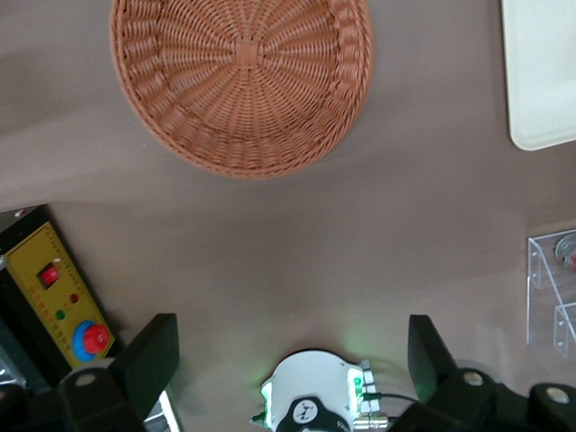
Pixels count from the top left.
vertical gripper-frame offset to the basket at (243, 54)? In cm, please. Leave out the unit. Positive means up.
+16.9

How much more must the gripper move forward for its fingers to be level with the basket at (243, 54)? In cm, please. Leave out the unit.
34.3

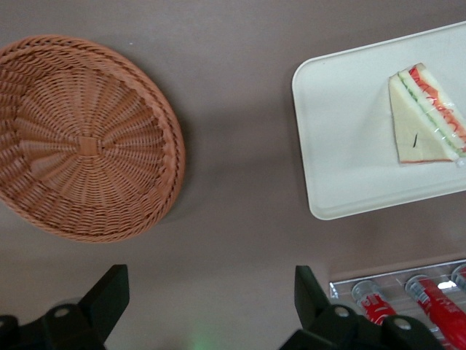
vertical gripper-frame offset to the reddish-brown wicker basket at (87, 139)? In cm, please. Leave out the unit. Positive means up.
+6.7

How much more must the gripper move forward for its fingers to be level with the reddish-brown wicker basket? In cm, please. Leave out the unit.
27.0

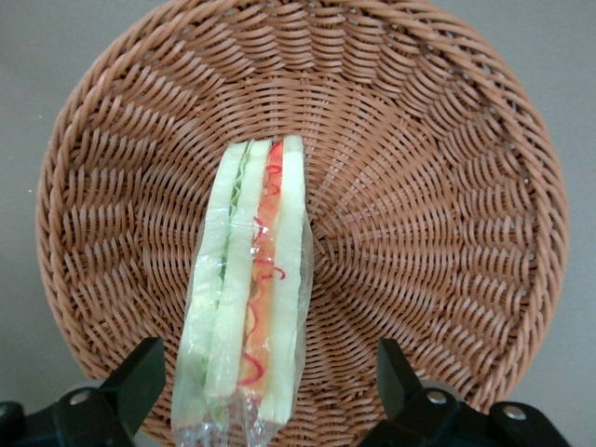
vertical gripper-frame offset to the round reddish-brown wicker basket at (447, 168)? In cm, please. Leave out the unit. Positive means up.
+7.9

How much more must the gripper move forward for its fingers to be level with the round reddish-brown wicker basket at (447, 168)? In cm, please. Leave out the unit.
7.8

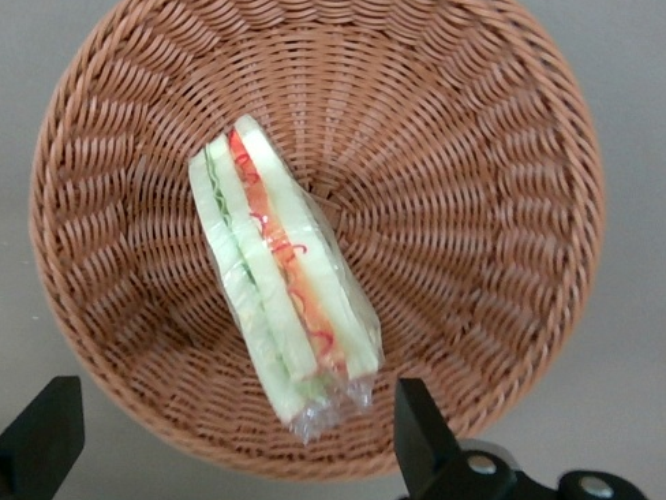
vertical gripper-frame offset to the sandwich? In cm, please. Leave out the unit. Positive means up.
+1.3

How much more must the gripper move forward for its fingers to be level with the sandwich? In cm, please. Leave out the unit.
7.5

